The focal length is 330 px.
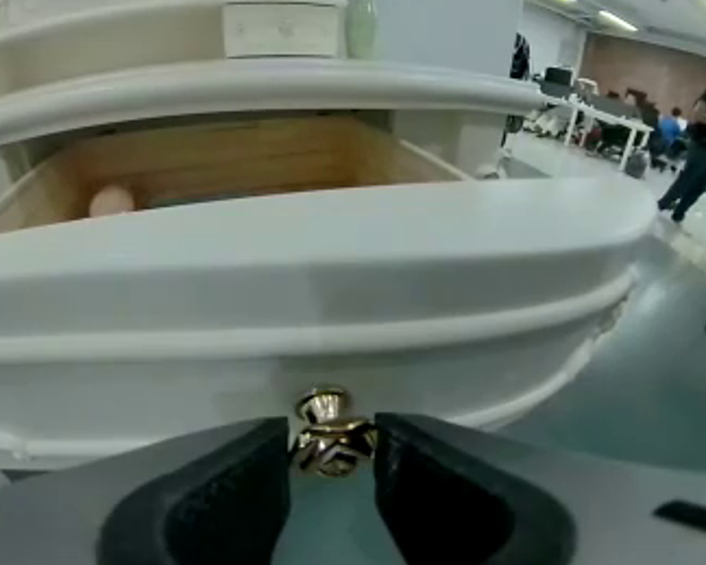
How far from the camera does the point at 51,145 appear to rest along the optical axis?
7.96 inches

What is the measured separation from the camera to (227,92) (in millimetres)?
184

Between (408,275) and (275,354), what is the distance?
4.7 cm

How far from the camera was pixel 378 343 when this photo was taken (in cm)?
10.4

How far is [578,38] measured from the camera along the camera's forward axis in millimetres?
4284

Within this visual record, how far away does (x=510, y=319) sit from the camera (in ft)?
0.377

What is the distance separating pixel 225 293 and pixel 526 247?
9.8 centimetres

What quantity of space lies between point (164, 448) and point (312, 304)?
56 millimetres

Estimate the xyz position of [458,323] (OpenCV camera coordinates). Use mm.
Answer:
(36, 14, 109)

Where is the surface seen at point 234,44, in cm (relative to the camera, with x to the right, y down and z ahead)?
(-16.9, -34.4, 38.4)

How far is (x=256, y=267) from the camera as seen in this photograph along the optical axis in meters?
0.088

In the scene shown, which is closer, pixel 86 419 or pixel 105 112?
pixel 86 419

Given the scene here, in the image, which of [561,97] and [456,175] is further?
[561,97]

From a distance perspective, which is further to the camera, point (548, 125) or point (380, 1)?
point (548, 125)

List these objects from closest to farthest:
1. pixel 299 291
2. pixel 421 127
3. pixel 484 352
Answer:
1. pixel 299 291
2. pixel 484 352
3. pixel 421 127

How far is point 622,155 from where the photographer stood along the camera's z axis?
3928 mm

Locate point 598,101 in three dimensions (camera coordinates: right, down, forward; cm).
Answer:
(385.3, -268.9, 400.3)

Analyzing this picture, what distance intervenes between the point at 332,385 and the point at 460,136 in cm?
29.2

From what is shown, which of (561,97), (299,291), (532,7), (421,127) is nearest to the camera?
(299,291)

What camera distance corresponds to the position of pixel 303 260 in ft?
0.297

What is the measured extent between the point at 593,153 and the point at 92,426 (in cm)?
593.6

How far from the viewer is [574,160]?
3539 millimetres

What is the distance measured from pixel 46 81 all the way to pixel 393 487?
0.672 m
